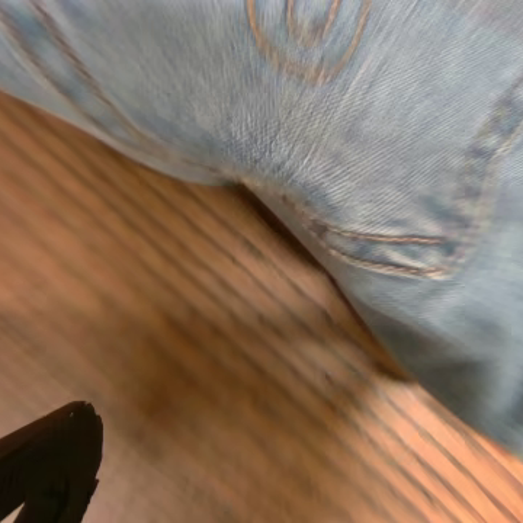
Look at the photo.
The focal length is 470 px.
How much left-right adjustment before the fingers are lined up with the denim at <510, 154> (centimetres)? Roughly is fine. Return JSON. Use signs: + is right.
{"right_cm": 6}

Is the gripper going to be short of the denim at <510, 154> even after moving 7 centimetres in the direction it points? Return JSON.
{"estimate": true}

